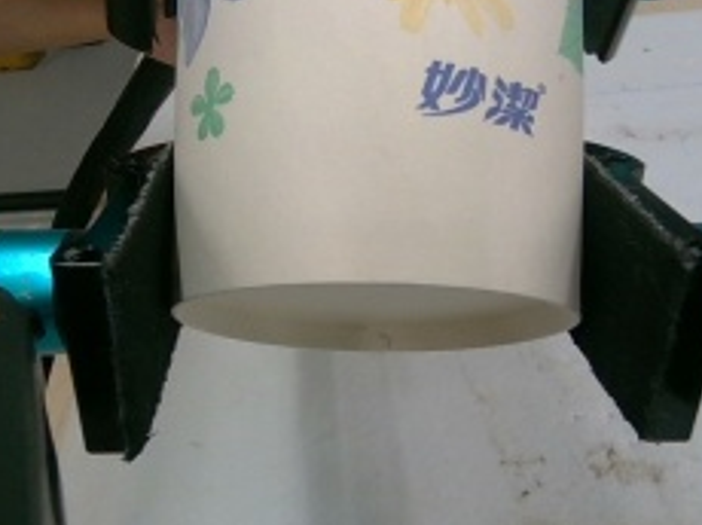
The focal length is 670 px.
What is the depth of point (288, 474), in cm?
20.6
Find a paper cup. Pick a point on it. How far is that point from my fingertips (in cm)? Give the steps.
Where the fingertips would meet: at (366, 267), depth ≈ 11.2 cm
Paper cup: at (379, 129), depth ≈ 7.7 cm
Ahead = object depth - fingertip depth = 7.7 - 11.2 = -3.5 cm
Right of the fingertips ≈ -0.1 cm
Down from the fingertips ≈ -1.8 cm
Straight-line distance = √(ahead² + right² + down²) = √((-3.5)² + (-0.1)² + (-1.8)²) = 3.9 cm
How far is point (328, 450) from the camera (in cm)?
21.3
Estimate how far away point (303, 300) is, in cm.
8.6
